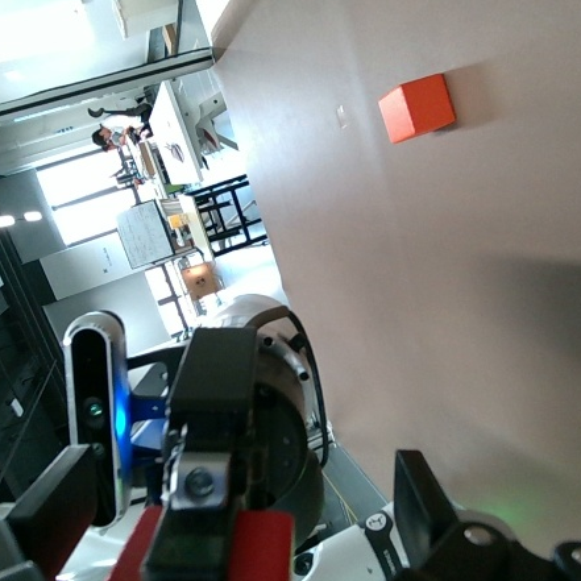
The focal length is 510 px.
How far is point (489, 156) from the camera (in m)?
0.46
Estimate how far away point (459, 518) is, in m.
0.12
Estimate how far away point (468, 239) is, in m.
0.54
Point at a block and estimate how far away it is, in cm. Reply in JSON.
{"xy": [416, 108], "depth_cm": 47.6}
